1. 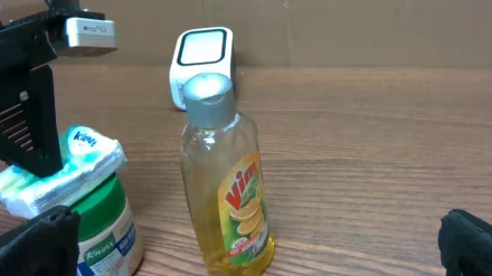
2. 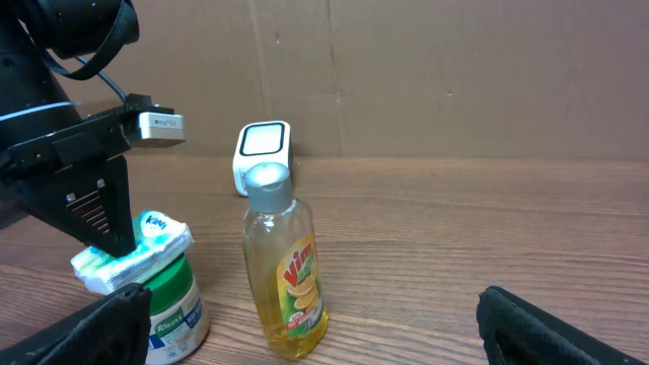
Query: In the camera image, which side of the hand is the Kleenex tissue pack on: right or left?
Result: left
